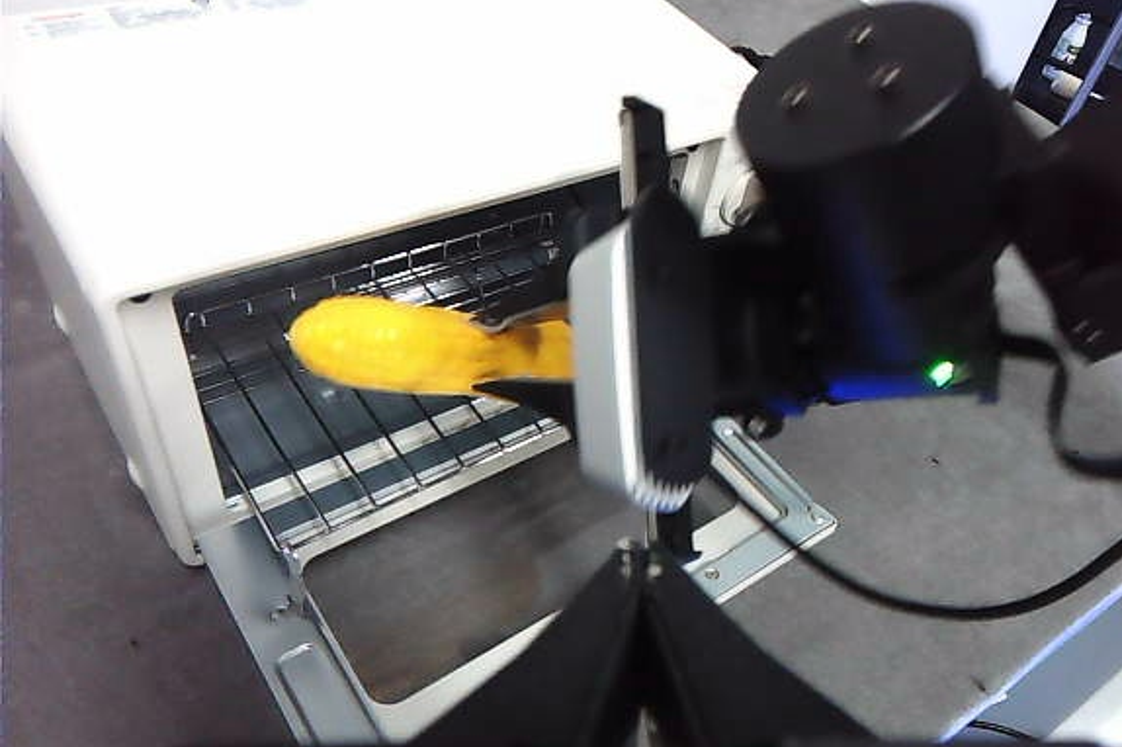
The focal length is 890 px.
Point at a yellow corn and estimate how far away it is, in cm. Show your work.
Position in the image: (376, 343)
Opposite edges: (426, 392), (436, 308)
Size in the image = sqrt((436 - 426)**2 + (392 - 308)**2) = 85 px
Real size ~ 3.0 cm
Depth = focal length * real size / size in the image = 890 * 3.0 / 85 = 31.4 cm
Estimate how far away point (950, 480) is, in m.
0.59
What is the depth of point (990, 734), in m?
0.47
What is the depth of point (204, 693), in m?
0.42
